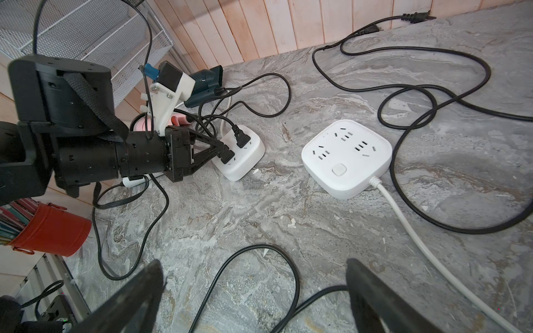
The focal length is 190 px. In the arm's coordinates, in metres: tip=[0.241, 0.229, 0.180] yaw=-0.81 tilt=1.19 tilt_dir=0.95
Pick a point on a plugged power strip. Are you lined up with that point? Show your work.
Plugged power strip: at (347, 155)
Where the gripper would land if lowered vertically: (320, 301)
Gap right in the image ≈ 0.075 m
Gap up in the image ≈ 0.154 m
Image right, in the arm's axes = (cos(yaw), sin(yaw)) = (cos(-0.81), sin(-0.81)) = (0.689, -0.724)
Image up, in the arm's axes = (-sin(yaw), cos(yaw)) = (0.724, 0.689)
Move = gap right * image right + gap up * image up = 0.075 * (0.689, -0.724) + 0.154 * (0.724, 0.689) = (0.163, 0.052) m
Goal = tip + move = (0.241, 0.229) + (0.163, 0.052) = (0.404, 0.281) m
Length of the move = sqrt(0.163^2 + 0.052^2) = 0.171 m
Lined up (within 0.02 m)? 0.171 >= 0.02, so no
